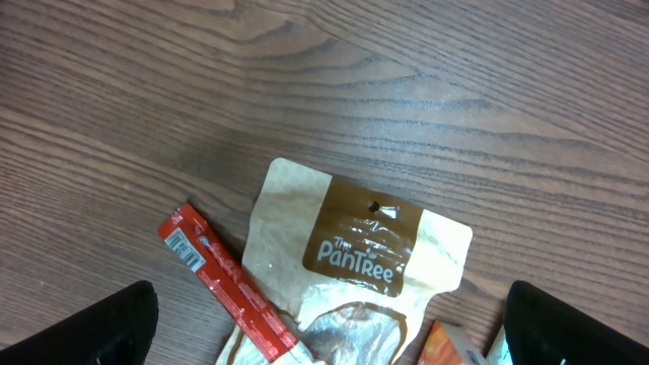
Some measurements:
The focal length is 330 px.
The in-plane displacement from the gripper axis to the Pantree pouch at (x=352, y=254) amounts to 0.018 m to the right and 0.067 m down.
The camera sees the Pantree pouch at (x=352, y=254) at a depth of 0.220 m.
